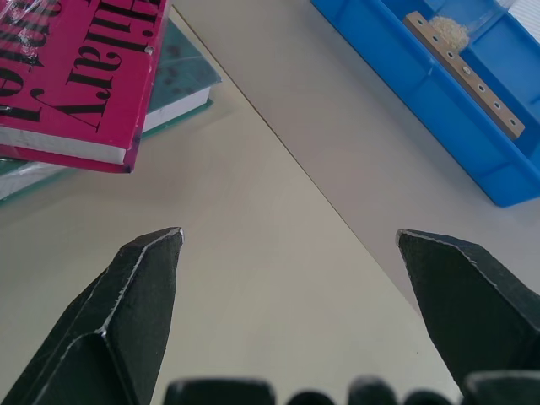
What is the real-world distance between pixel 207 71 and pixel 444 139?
26.8cm

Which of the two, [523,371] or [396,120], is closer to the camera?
[523,371]

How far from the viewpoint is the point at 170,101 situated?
236 mm

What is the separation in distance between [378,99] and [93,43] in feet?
0.96

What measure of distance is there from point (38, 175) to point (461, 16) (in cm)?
49.4

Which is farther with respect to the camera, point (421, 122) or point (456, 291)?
point (421, 122)

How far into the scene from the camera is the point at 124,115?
0.598 ft

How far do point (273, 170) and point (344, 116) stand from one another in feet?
0.37

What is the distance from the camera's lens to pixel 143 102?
0.19m

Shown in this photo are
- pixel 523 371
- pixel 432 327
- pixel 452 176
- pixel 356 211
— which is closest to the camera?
pixel 523 371

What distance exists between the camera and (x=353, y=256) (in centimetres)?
28.2

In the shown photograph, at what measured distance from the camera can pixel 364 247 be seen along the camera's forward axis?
0.29m

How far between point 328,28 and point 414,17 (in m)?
0.10

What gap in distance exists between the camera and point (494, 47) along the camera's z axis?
0.45 meters

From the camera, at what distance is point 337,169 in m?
0.31

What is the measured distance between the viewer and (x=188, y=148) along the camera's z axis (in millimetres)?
259

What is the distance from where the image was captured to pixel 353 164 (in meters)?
0.32

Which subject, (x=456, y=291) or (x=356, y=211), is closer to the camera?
(x=456, y=291)

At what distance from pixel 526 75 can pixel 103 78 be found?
0.52 m

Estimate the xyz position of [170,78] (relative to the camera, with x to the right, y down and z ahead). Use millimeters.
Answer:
(-71, -92, 244)

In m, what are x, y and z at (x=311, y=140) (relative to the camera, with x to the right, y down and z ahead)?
(0.042, -0.059, 0.316)

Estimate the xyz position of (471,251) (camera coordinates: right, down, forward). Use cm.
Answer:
(4.5, 1.1, 7.4)

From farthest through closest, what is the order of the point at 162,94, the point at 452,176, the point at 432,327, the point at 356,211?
the point at 452,176 → the point at 356,211 → the point at 162,94 → the point at 432,327
